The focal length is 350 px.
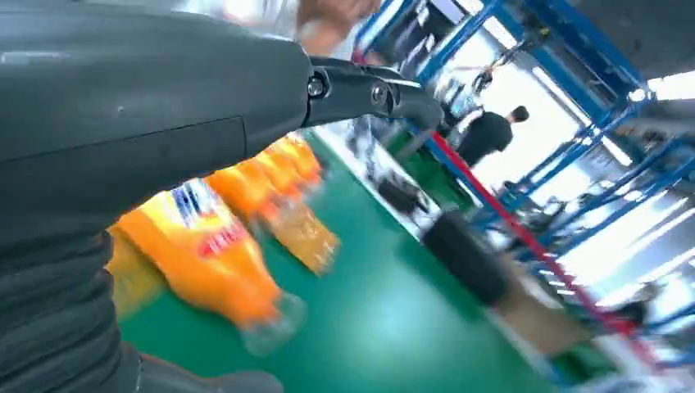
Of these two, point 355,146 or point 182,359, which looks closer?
point 182,359

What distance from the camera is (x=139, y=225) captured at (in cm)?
29.7

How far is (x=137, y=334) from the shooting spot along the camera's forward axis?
0.266m

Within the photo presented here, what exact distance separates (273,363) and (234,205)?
0.172 metres

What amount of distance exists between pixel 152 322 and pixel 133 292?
0.030 m

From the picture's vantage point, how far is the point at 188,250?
0.964 ft

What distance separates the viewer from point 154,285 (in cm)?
30.4

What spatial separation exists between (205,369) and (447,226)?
0.660 m

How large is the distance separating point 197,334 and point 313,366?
0.125m

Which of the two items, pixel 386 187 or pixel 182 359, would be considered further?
pixel 386 187

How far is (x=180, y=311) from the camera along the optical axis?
30.4 cm

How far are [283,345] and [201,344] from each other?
0.282 ft

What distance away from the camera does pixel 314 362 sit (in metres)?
0.368

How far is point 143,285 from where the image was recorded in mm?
297

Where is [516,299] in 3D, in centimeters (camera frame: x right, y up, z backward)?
(40.3, -24.9, -85.5)

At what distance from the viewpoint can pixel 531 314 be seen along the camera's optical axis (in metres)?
0.854

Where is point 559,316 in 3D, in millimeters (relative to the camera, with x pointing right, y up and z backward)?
(500, -287, -839)

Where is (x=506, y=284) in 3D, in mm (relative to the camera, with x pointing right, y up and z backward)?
(348, -196, -788)

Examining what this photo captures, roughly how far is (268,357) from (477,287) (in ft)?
1.953

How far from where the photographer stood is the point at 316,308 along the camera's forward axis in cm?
42.9
